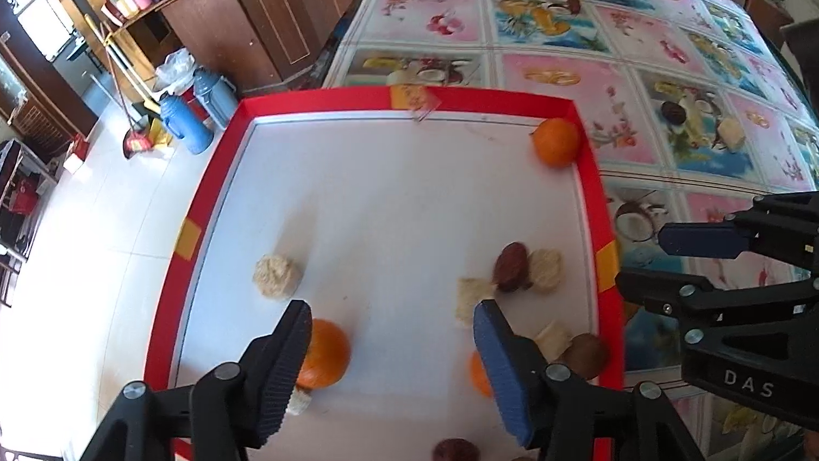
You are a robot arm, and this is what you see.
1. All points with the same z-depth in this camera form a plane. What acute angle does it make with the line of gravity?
63°
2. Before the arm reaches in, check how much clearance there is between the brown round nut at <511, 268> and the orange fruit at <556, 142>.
6.3 centimetres
